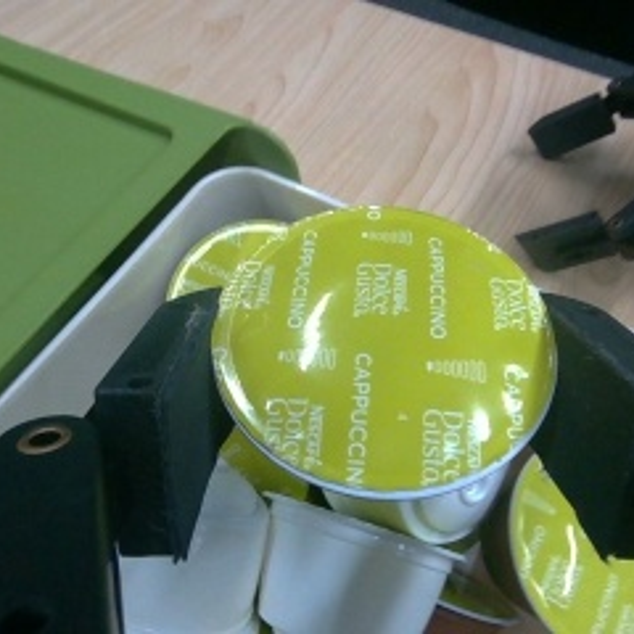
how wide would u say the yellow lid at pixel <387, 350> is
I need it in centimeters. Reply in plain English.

Roughly 5.4 centimetres.

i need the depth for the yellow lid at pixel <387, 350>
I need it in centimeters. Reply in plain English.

The depth is 8.9 centimetres.

